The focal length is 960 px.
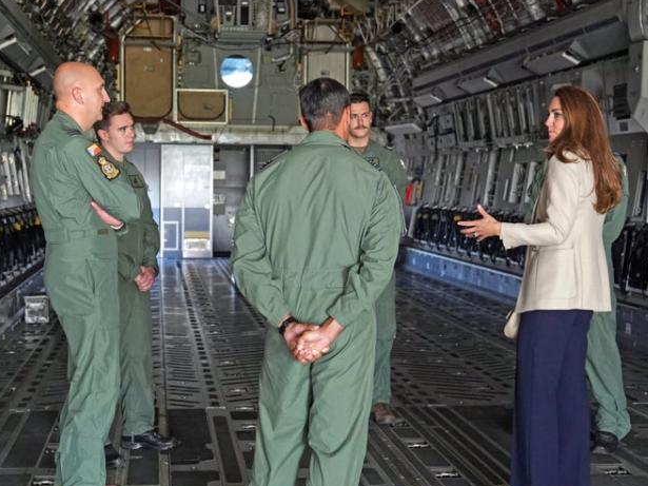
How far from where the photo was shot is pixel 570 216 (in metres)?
4.19

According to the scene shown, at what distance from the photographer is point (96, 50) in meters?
18.1

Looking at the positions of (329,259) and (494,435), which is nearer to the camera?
(329,259)

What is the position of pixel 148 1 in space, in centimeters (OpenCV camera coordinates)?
(-317, -435, 1755)

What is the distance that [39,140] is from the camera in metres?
4.45

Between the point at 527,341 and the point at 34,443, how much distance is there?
3.14 m

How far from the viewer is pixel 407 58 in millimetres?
17661

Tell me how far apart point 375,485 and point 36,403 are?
2876mm

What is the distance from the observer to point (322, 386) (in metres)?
3.52

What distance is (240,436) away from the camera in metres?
6.00

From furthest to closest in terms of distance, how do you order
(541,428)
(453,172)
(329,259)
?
(453,172)
(541,428)
(329,259)

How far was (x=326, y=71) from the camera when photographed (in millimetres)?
18819

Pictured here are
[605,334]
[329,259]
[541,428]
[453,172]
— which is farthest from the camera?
[453,172]

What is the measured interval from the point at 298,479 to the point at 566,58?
7632mm

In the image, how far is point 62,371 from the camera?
789cm

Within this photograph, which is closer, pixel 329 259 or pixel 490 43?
pixel 329 259

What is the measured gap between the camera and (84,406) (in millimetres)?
4360

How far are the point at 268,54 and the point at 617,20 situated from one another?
971cm

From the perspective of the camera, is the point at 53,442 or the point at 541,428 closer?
the point at 541,428

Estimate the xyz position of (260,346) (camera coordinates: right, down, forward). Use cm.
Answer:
(-62, 102, 945)

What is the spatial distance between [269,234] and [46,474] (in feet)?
7.79

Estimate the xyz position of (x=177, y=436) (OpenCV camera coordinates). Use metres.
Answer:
(-0.91, 1.21, 5.98)

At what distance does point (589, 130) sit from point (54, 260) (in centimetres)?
247
